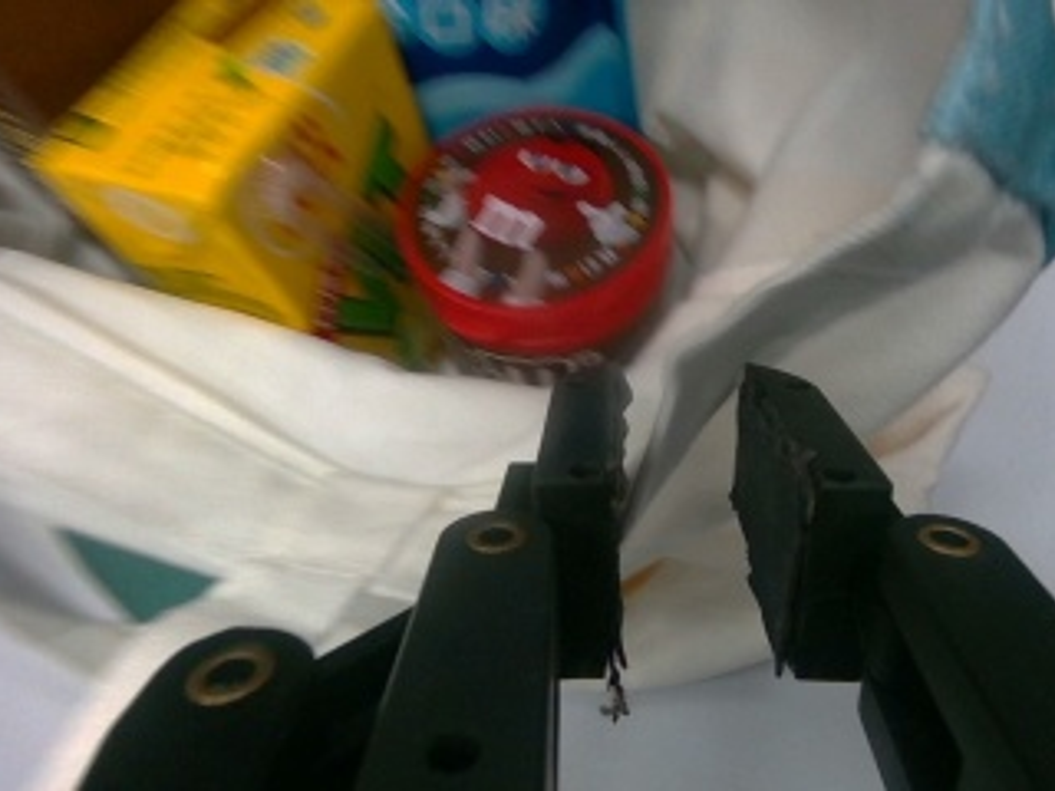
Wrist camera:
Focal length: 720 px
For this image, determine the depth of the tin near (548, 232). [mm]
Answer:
Close to 161 millimetres.
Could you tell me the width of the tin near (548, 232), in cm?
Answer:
Around 6.3 centimetres, I'd say.
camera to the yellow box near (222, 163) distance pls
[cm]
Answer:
Its depth is about 12.9 centimetres.
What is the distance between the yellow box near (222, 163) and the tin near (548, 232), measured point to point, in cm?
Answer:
The distance is about 6.5 centimetres.
